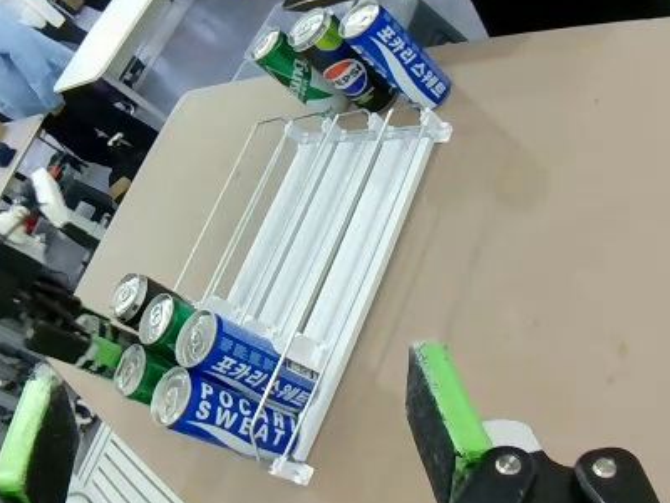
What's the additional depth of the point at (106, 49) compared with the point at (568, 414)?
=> Around 153.0 centimetres.
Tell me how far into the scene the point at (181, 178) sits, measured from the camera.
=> Around 98.3 centimetres.
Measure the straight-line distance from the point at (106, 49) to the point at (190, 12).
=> Around 253.2 centimetres.
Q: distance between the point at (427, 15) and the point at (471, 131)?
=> Around 107.0 centimetres.
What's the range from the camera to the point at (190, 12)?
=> Around 421.1 centimetres.
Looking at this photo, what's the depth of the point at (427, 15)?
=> Around 153.0 centimetres.
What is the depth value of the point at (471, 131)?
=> Around 59.2 centimetres.
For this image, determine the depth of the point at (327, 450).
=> Around 53.2 centimetres.
